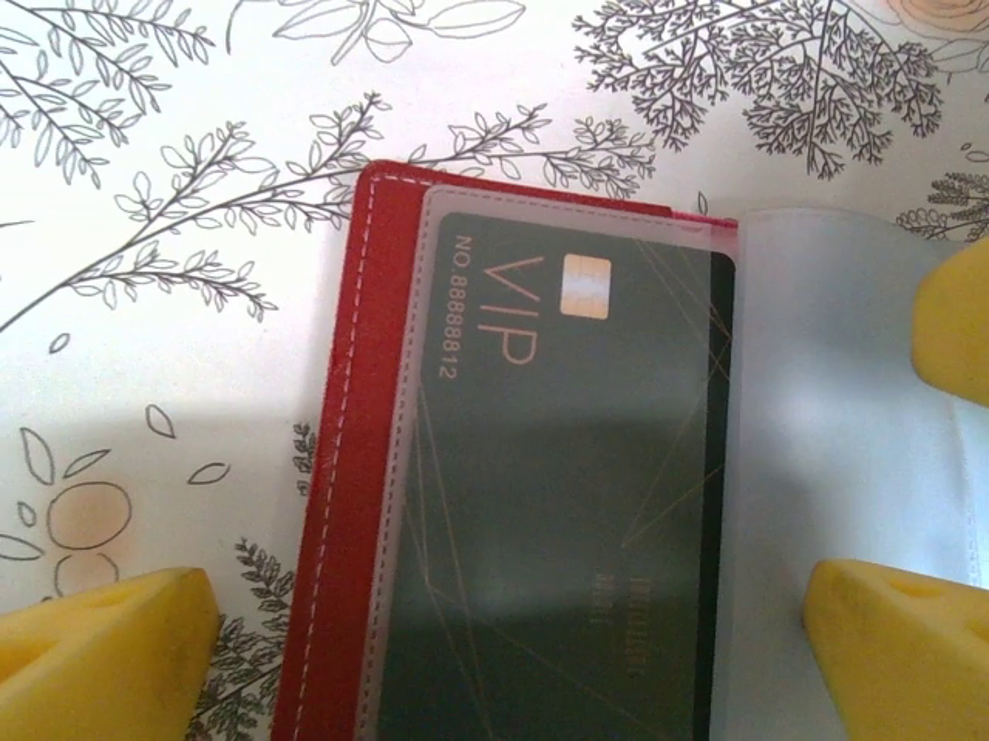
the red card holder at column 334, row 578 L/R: Left.
